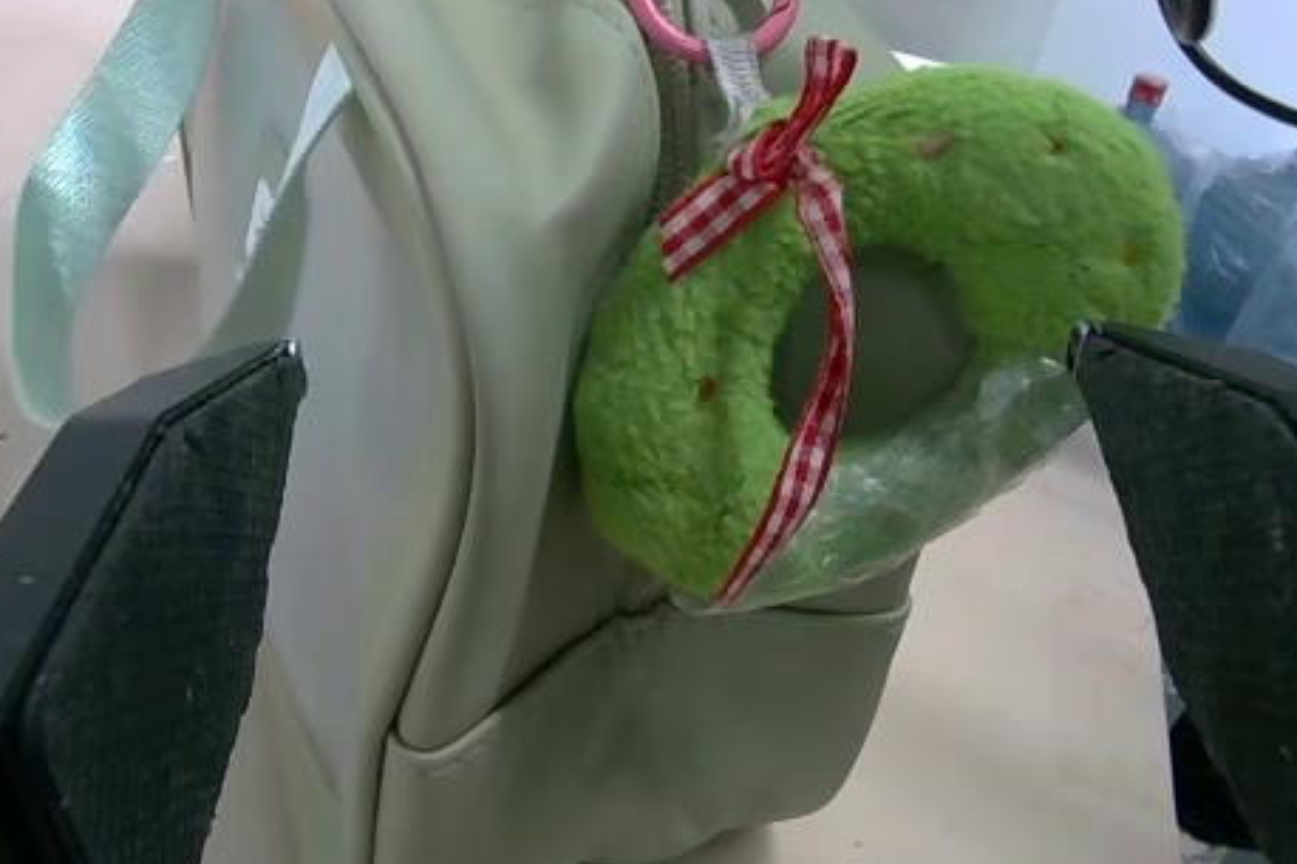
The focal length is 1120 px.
Prompt: Suppose the image is mirrored so that its top and bottom trade places. Is the green plush keychain then on the right or left side?
Response: right

Prompt: From the camera's own point of view, is the green plush keychain toward its right or left?
Response: right

